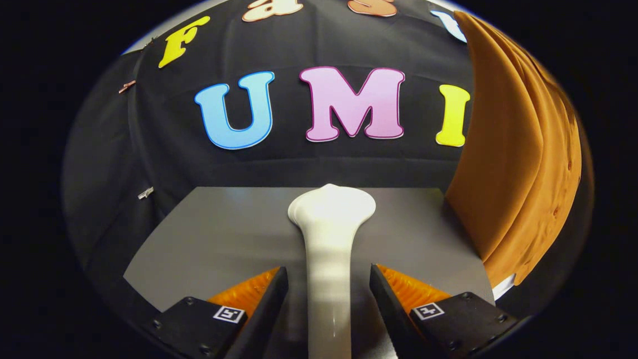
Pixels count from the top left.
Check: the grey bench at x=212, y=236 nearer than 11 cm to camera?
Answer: nope
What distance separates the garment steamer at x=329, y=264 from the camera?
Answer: ~15.4 cm
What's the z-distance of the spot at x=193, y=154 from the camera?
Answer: ~68.1 cm
